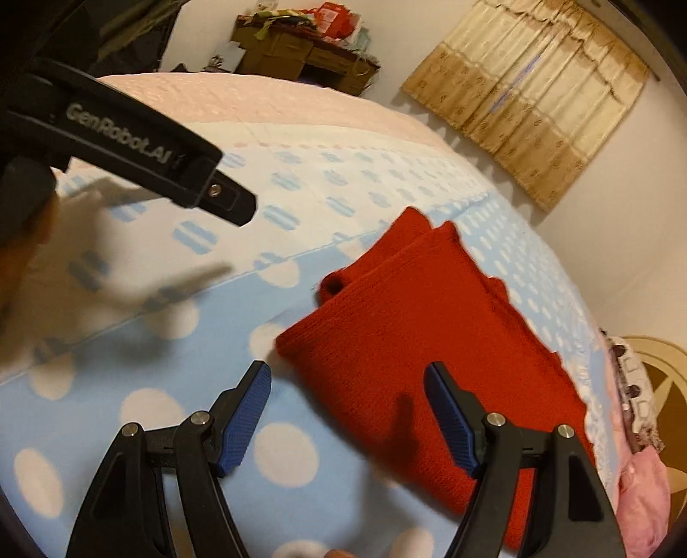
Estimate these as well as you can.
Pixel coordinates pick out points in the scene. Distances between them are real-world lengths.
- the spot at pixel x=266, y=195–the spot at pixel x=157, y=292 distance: 12 centimetres
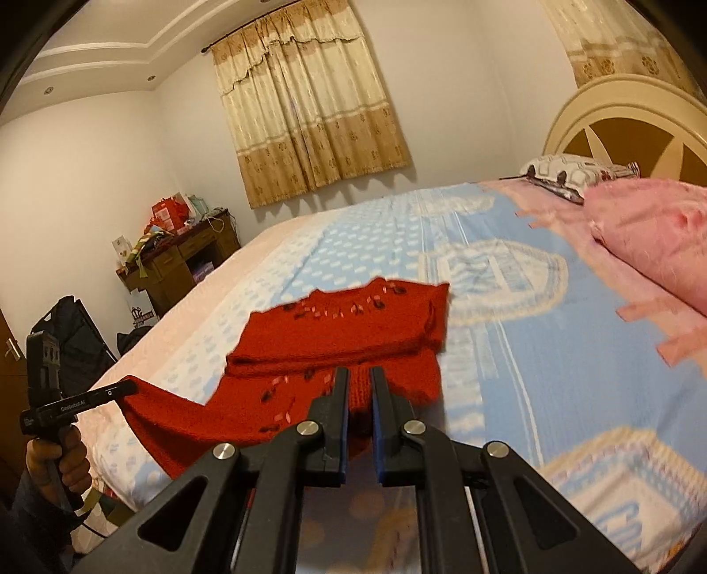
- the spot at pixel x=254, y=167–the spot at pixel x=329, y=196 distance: 77 centimetres
